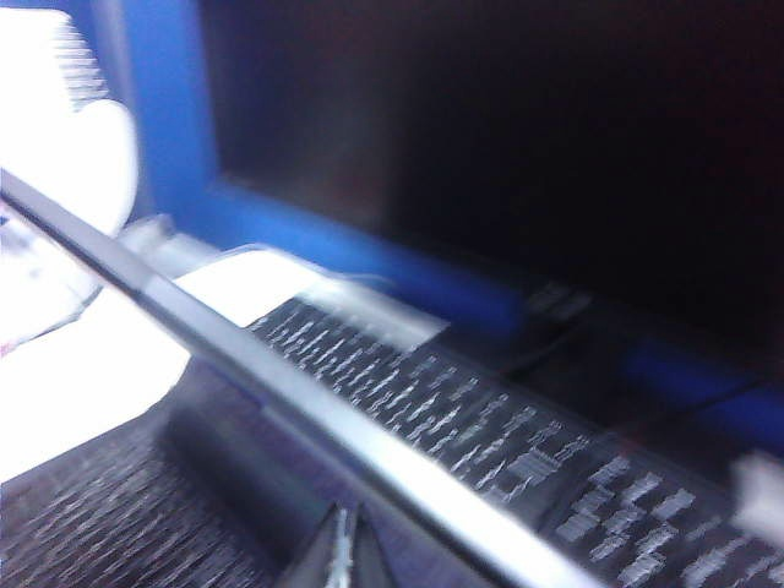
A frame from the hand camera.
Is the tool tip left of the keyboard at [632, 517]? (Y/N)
Y
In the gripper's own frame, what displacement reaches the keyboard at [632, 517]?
right: 14.1 cm, down: 20.0 cm, forward: 15.0 cm
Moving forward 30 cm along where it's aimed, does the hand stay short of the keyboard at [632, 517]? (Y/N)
N
